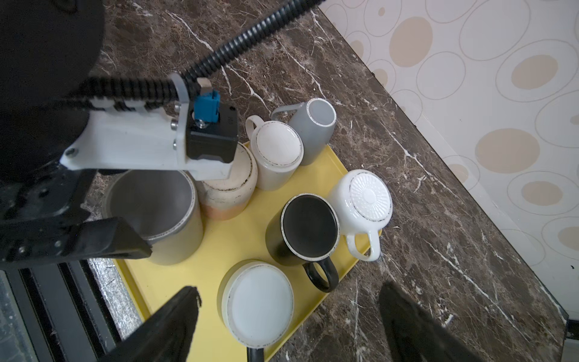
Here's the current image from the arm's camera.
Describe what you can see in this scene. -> Several mugs and other round vessels are gathered on a yellow surface that rests on a dark, veined marble-look counter. Parts of a robot, including a black ribbed cable, reach in from the left. A pale patterned wall runs along the upper right.
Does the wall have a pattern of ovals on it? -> Yes, the wall is decorated with ovals.
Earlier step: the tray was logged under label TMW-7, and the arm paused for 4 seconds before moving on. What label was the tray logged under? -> The tray was logged under label TMW-7.
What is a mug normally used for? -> Drinking hot beverages
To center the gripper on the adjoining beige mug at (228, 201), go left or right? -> left
